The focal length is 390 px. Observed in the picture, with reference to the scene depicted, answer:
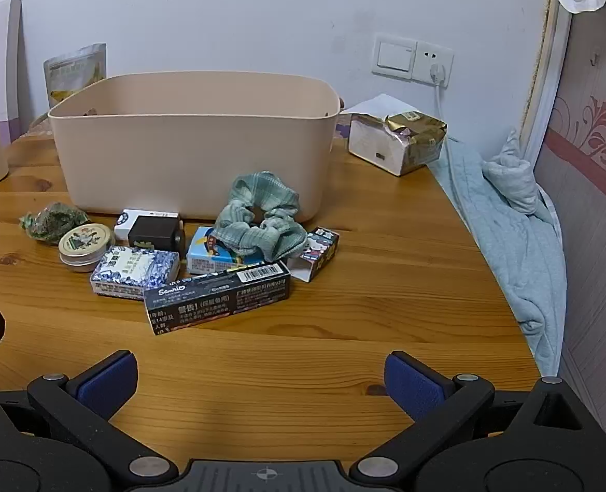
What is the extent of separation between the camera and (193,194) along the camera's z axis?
1.151 ft

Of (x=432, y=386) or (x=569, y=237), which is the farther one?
(x=569, y=237)

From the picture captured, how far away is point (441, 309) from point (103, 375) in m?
0.282

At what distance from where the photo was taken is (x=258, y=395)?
0.232m

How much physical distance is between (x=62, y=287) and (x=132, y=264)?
74 mm

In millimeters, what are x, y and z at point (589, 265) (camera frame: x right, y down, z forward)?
(558, 30, 599)

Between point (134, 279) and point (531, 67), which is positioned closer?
point (134, 279)

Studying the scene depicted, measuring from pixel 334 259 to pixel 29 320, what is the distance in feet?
0.893

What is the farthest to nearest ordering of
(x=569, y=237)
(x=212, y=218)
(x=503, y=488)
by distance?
(x=569, y=237) > (x=212, y=218) > (x=503, y=488)

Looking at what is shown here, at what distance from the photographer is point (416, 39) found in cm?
69.4

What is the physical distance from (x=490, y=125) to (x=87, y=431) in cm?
94.0

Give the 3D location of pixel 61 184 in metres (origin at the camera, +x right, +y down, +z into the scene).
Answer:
(-0.311, -0.085, 0.430)

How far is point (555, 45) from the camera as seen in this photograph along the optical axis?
0.641 meters

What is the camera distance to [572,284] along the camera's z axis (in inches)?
25.39

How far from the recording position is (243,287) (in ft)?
0.918

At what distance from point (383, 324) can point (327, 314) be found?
4.5 cm

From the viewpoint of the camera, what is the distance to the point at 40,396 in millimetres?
68

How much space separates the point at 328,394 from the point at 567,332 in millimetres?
666

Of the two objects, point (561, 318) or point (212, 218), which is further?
point (561, 318)

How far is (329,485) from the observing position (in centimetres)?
5.2

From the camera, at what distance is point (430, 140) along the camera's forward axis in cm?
53.2

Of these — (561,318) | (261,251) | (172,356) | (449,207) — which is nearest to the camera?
(172,356)

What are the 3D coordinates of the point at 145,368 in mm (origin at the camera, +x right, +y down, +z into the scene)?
(-105, 82, 236)
